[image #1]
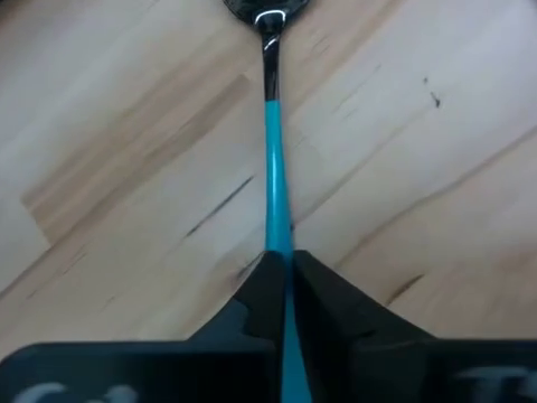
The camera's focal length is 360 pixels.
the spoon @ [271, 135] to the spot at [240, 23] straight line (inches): 1.6
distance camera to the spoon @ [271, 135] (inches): 4.3
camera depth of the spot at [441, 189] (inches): 4.1
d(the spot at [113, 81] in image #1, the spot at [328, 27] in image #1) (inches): 2.9
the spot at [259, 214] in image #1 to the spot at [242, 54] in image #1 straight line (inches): 2.1
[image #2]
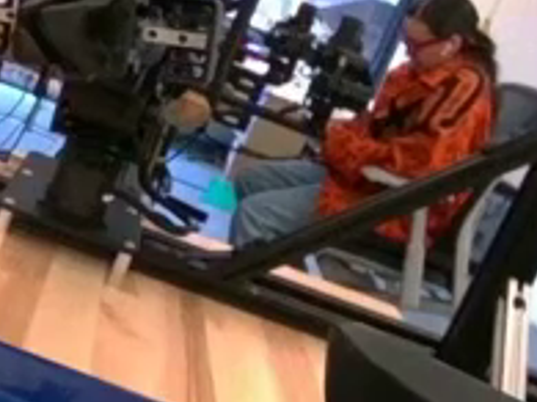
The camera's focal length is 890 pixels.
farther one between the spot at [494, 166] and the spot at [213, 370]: spot at [494, 166]
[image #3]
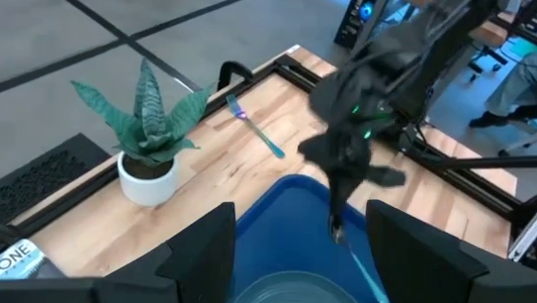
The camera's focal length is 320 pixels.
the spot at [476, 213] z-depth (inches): 30.6
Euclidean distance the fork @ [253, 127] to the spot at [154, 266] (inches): 28.0
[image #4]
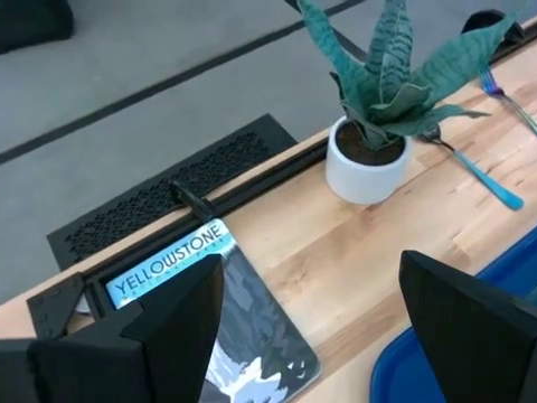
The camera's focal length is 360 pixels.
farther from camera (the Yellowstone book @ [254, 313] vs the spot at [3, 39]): spot at [3, 39]
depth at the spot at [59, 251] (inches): 30.8
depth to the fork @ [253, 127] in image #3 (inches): 30.3
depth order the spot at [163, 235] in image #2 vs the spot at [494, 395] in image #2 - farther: spot at [163, 235] in image #2
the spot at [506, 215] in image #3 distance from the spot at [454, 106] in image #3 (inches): 98.1
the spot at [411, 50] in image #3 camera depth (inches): 16.7
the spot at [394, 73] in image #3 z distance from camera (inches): 16.8
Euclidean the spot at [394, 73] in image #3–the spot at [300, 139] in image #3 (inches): 14.9
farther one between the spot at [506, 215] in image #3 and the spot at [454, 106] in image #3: spot at [454, 106] in image #3
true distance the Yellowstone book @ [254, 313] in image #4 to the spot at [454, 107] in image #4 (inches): 11.2
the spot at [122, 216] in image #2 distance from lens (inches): 31.0
